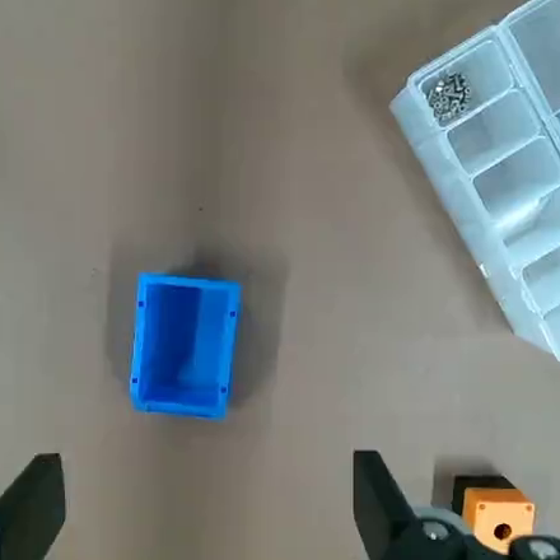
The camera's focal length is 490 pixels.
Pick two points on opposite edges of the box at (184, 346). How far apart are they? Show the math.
Actual size ≈ 11.0 cm
Opposite edges: (134, 341), (232, 351)
Size in pixels = √((232 − 134)² + (351 − 341)²) = 99 px
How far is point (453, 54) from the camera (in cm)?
50.0
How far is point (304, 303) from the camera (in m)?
0.627
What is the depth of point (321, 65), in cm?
58.9
